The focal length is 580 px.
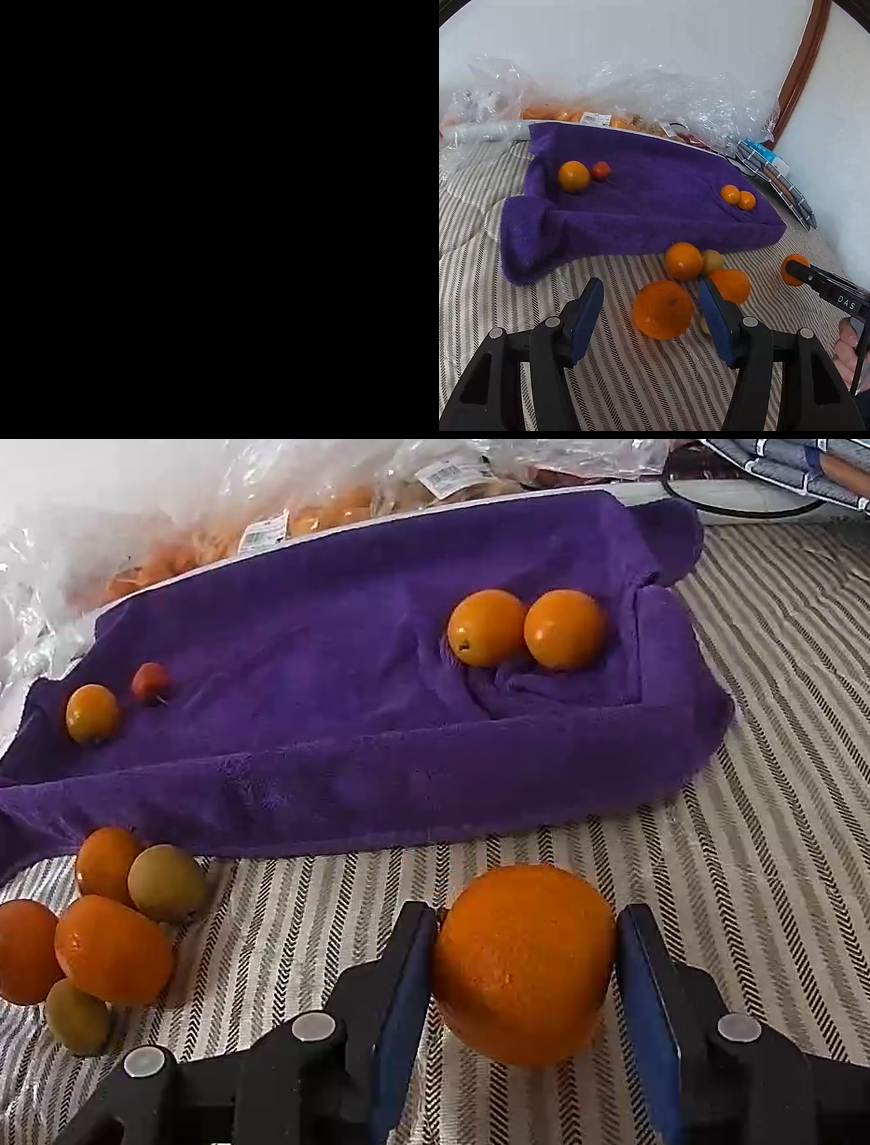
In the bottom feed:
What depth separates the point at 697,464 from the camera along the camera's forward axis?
12.12 inches

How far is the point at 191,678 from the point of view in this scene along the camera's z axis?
31.0cm

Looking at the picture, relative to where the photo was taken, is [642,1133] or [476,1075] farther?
[476,1075]

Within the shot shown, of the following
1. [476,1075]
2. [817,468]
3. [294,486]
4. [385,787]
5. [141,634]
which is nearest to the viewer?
[476,1075]

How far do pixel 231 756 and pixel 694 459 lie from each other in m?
0.341

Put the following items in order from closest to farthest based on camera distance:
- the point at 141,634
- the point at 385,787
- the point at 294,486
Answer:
the point at 385,787
the point at 141,634
the point at 294,486

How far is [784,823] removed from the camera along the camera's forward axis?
0.150 m

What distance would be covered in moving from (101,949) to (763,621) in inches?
11.37

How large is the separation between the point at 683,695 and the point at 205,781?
155 millimetres

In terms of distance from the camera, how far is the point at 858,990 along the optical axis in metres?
0.109

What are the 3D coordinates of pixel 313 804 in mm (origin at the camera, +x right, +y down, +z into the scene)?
(-39, 4, 179)

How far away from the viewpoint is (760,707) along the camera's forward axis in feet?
0.610

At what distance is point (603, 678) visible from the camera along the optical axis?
0.661 feet

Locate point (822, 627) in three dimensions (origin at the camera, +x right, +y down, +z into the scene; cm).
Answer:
(17.3, -7.5, 20.9)

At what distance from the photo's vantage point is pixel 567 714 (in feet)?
0.498

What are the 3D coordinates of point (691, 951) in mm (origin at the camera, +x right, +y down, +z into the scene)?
(65, 42, 134)

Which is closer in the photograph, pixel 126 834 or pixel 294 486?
pixel 126 834

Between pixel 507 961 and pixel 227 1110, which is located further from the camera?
pixel 507 961

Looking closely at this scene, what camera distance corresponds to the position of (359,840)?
0.603ft

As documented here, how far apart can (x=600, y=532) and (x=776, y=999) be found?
239 millimetres

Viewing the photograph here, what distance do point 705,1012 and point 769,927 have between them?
7.0cm

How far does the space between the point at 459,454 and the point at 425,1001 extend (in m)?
0.390

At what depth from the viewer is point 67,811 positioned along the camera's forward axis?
8.42 inches
